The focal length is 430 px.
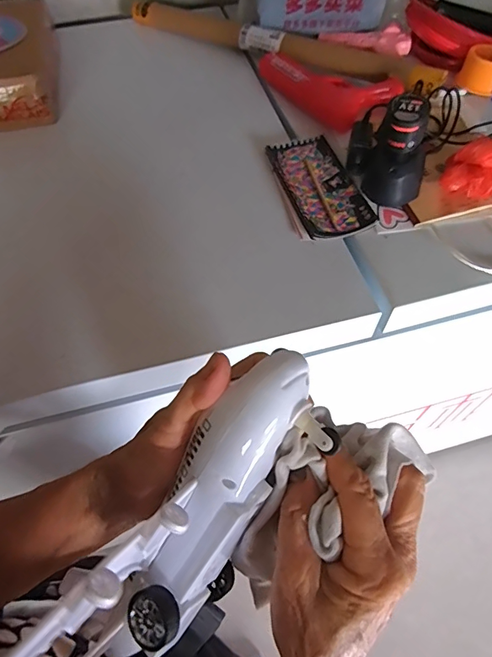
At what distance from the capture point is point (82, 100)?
26.95 inches

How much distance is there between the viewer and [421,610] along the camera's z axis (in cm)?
106.8

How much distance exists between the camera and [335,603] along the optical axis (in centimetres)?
20.1

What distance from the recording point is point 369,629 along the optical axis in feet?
0.65

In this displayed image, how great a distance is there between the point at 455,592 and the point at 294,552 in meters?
1.13

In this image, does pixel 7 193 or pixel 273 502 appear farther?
pixel 7 193

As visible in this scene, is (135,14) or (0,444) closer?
(0,444)

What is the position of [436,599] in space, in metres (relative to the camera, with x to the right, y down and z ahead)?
(0.469, 0.670, 1.071)

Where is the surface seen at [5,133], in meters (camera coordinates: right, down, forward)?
(-0.354, -0.287, 0.640)

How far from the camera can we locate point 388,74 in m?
0.63

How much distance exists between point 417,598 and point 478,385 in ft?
2.05

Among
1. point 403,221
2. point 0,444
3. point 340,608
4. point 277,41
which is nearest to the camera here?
point 340,608

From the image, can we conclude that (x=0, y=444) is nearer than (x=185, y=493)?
No

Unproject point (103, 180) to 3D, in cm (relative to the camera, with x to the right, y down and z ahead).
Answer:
(-23.2, -24.1, 70.7)

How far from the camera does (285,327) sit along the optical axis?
0.45 meters

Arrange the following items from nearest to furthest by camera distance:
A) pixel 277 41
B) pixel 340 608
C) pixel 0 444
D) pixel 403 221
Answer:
pixel 340 608, pixel 0 444, pixel 403 221, pixel 277 41

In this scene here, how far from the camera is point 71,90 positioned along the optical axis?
69.5 cm

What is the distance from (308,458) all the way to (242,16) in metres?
0.84

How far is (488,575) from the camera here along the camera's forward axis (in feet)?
3.64

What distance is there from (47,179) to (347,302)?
53.8cm

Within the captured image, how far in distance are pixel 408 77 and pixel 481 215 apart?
0.25 m

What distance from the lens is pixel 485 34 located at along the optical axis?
0.68m

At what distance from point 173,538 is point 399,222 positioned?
0.44 metres
